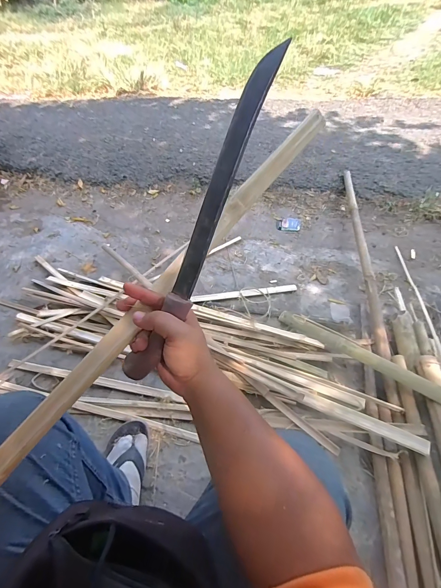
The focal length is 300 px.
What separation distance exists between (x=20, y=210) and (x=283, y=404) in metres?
1.663

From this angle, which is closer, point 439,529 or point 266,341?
point 439,529

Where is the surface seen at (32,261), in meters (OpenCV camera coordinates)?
(-0.821, -0.142, 1.312)

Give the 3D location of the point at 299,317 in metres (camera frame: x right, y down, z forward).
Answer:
(0.259, 0.077, 0.990)

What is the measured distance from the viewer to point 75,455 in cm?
47.1

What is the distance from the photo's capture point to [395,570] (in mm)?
625

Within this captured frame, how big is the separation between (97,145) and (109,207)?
60.4 cm

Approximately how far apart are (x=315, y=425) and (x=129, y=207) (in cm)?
134.4

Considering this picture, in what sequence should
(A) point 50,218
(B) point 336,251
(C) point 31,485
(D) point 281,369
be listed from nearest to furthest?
(C) point 31,485 → (D) point 281,369 → (B) point 336,251 → (A) point 50,218

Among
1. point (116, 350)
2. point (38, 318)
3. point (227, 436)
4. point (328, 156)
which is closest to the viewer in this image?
point (227, 436)

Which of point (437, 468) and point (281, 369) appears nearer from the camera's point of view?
point (437, 468)

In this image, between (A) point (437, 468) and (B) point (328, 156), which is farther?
(B) point (328, 156)

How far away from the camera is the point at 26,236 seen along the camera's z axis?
56.75 inches

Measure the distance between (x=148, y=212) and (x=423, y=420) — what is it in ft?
4.598

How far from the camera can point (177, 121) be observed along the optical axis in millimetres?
2057

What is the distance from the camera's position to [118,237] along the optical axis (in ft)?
4.715

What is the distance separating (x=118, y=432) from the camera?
0.822 metres

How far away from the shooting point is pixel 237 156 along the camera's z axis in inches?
13.04

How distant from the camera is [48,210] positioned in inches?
62.69

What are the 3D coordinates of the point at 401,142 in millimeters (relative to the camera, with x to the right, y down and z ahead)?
(1087, -910, 1807)

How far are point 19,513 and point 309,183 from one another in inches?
64.60

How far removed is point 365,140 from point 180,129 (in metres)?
1.157

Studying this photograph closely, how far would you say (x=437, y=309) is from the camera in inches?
42.71
